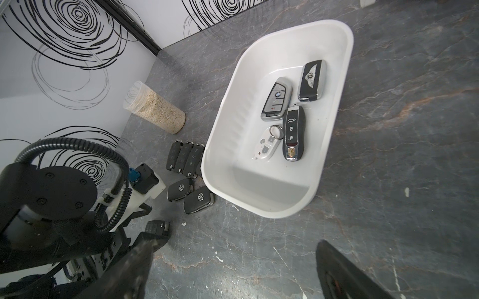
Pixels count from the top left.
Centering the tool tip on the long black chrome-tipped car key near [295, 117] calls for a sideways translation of 8.6 cm to the right.
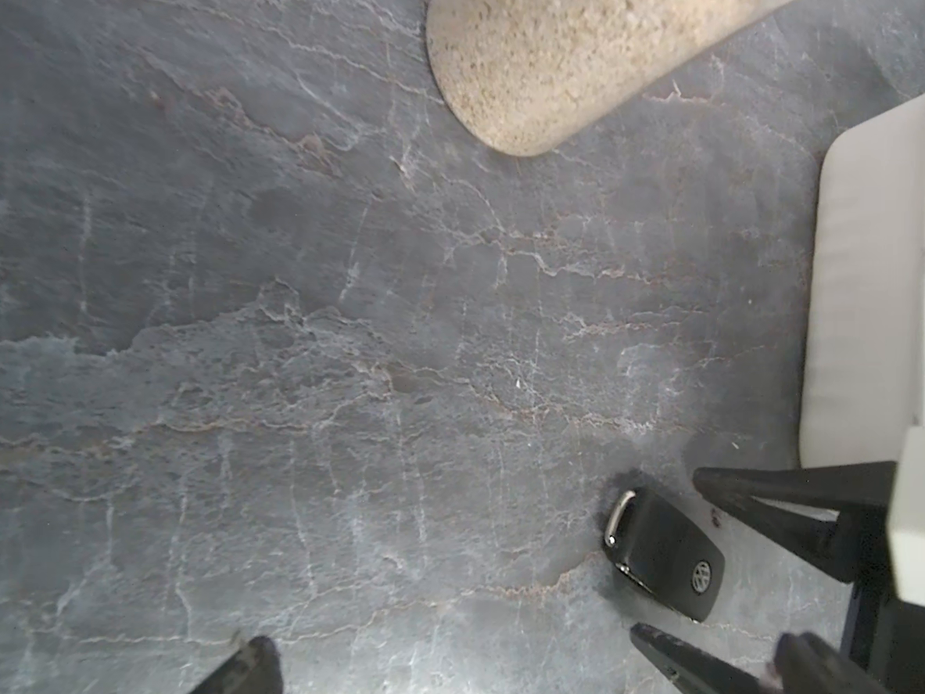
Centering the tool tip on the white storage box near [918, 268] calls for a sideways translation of 19.1 cm to the right.
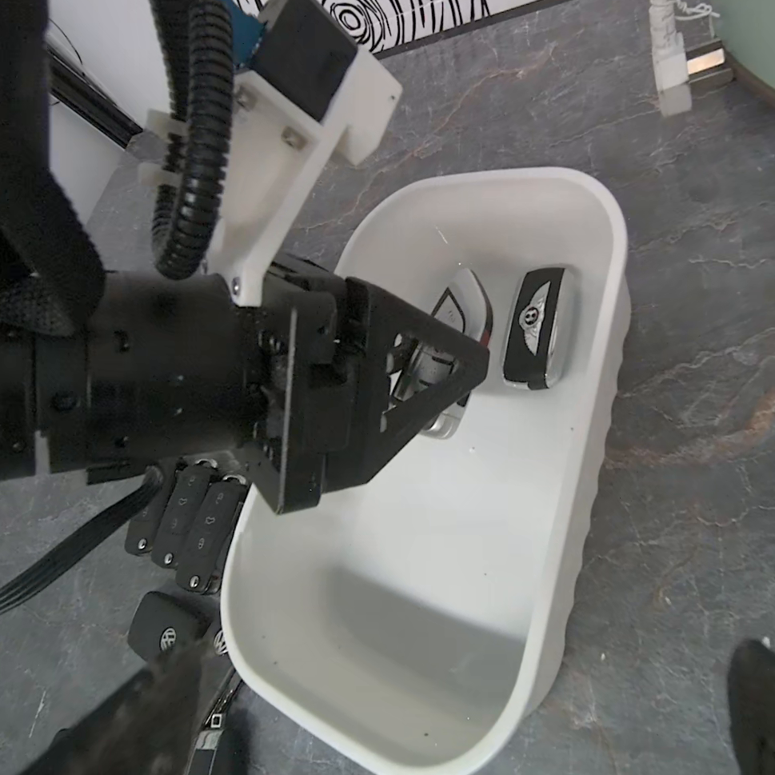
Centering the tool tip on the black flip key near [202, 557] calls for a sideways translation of 16.6 cm to the left.
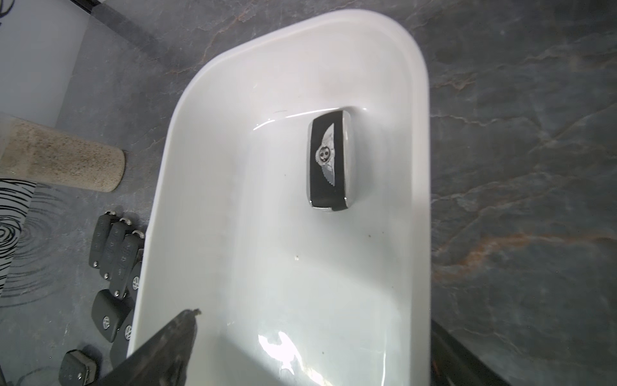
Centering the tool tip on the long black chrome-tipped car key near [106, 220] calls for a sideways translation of 25.4 cm to the left.
